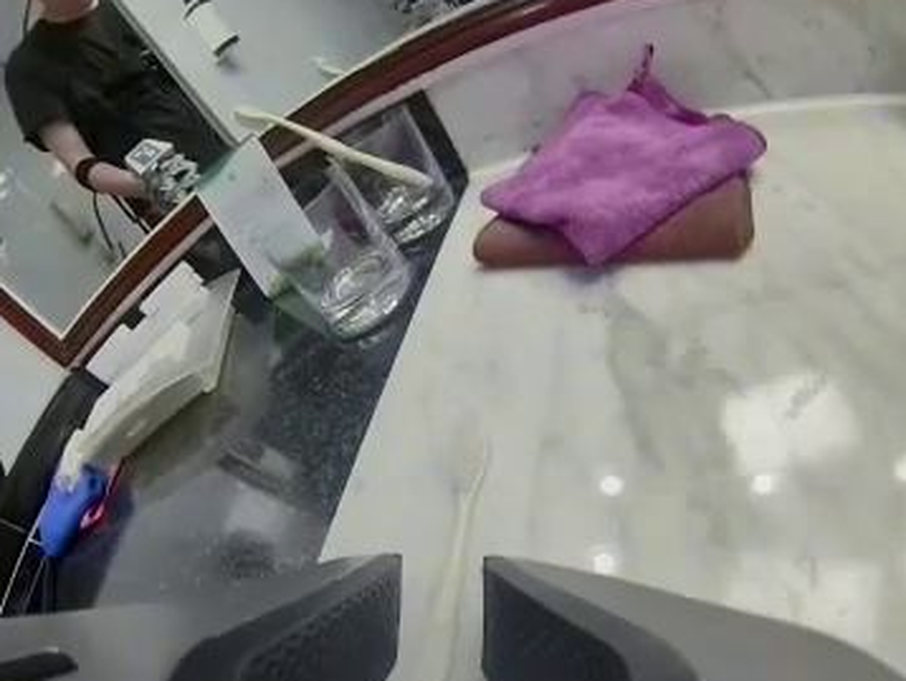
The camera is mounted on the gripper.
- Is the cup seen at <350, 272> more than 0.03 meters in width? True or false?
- true
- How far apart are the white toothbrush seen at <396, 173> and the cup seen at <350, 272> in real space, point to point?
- ~0.108 meters
